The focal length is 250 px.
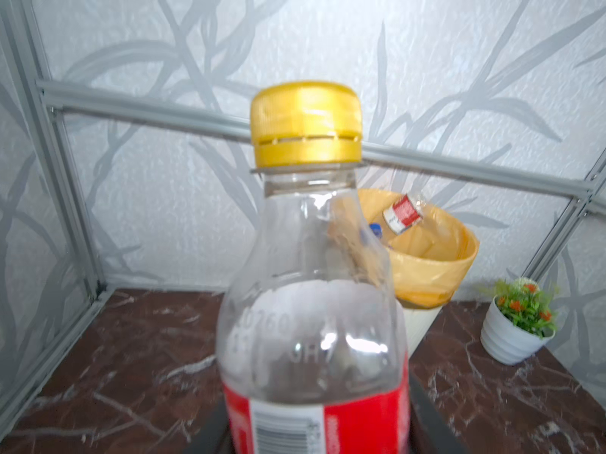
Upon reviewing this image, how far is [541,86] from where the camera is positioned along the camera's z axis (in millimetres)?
504

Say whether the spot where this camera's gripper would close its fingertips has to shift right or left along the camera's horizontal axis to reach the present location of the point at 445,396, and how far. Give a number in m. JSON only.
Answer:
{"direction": "right", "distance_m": 0.287}

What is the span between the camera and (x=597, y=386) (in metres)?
0.568

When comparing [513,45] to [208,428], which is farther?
[513,45]

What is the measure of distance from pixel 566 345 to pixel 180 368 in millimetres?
970

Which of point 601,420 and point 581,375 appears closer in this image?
point 601,420

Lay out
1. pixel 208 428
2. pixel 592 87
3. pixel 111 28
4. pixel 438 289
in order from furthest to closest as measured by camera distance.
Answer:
pixel 592 87, pixel 111 28, pixel 438 289, pixel 208 428

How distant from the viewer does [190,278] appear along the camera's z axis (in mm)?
685

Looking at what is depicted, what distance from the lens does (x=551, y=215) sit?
65.4 centimetres

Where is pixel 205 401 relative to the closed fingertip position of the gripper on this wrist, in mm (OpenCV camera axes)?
(-171, 229, 360)

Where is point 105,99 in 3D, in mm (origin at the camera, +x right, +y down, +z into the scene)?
(-334, -203, 466)

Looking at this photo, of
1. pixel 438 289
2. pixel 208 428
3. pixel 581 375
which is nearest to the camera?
pixel 208 428

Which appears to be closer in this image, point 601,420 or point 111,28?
point 111,28

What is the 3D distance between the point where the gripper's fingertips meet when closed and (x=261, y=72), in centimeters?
50.5

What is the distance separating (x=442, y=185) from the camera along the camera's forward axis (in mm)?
605

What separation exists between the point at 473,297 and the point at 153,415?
0.868 meters

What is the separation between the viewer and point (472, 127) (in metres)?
0.541

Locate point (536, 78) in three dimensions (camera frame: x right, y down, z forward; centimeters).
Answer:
(49.6, -29.6, 49.6)

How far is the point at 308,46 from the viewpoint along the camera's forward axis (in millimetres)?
462

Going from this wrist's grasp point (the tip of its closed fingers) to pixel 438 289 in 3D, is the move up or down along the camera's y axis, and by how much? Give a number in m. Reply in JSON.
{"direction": "down", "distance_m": 0.040}

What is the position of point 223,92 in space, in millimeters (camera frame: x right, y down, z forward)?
(-145, -235, 490)

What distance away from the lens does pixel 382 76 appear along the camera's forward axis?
1.604 ft

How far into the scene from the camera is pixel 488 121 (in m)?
0.536

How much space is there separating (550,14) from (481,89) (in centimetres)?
15.9

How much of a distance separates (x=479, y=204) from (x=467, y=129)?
200mm

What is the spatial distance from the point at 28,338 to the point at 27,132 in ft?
1.132

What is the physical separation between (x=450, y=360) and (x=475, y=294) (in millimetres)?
306
